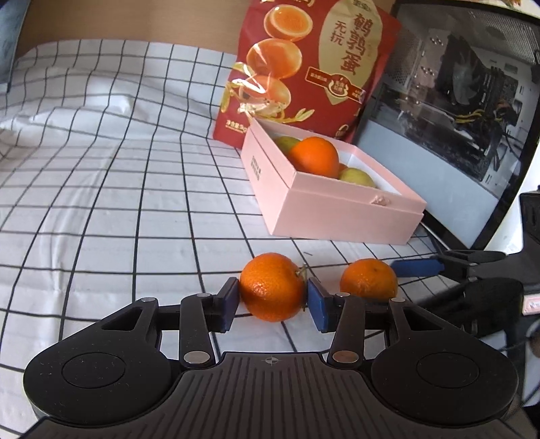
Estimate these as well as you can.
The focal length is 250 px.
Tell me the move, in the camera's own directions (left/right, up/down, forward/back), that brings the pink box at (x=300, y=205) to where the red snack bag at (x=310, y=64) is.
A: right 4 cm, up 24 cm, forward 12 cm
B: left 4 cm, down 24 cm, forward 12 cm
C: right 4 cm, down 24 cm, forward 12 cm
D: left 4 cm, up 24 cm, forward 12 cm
A
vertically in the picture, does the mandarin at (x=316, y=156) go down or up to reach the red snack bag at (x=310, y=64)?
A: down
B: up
B
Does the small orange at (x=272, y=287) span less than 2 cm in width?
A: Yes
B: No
B
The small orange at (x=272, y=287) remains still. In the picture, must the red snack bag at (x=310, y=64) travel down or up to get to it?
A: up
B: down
B
